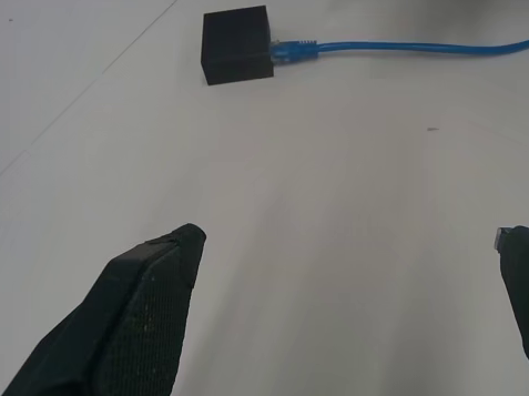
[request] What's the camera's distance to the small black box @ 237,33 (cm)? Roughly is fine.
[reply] 27 cm
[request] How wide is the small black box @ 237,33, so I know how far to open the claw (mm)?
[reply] 42 mm
